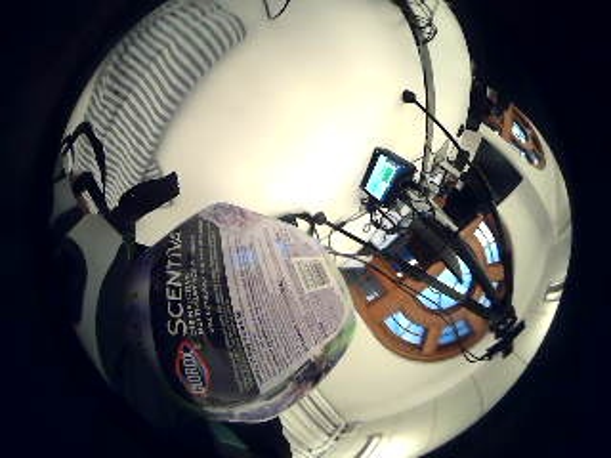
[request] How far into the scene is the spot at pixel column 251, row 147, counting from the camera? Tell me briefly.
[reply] Around 198 mm.
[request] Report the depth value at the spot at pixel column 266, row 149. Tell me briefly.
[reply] Estimated at 211 mm.
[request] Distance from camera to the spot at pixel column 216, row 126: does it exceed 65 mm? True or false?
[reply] true
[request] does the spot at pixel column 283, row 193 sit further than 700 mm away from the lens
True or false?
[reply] false
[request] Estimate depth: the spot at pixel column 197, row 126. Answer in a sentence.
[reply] Its depth is about 138 mm.
